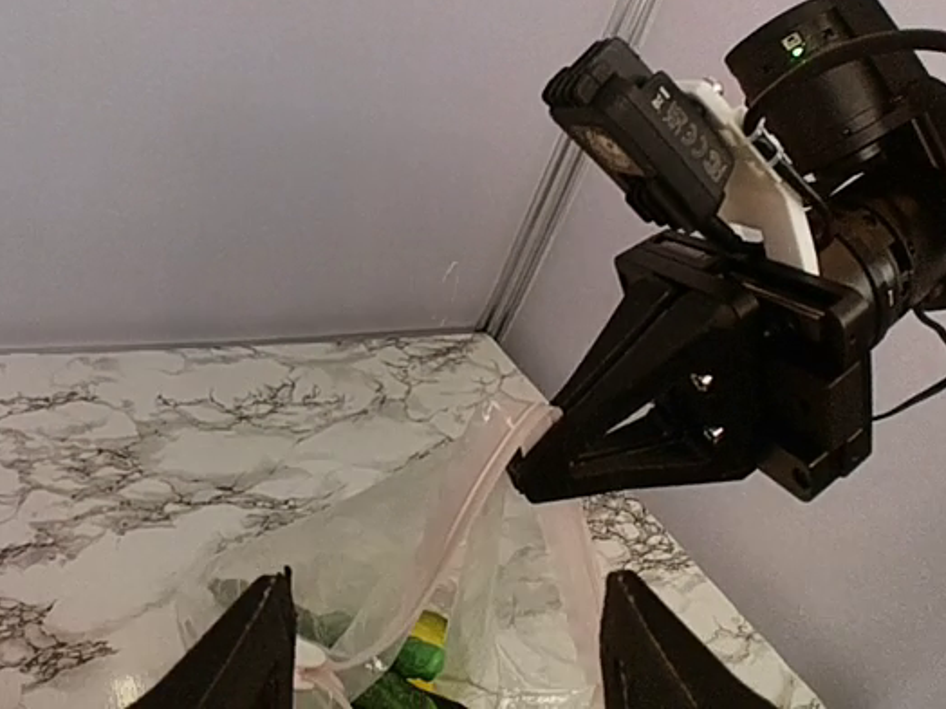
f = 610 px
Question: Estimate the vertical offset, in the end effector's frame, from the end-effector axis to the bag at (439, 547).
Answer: down: 5.3 centimetres

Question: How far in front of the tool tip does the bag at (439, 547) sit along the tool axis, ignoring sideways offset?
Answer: 5.9 centimetres

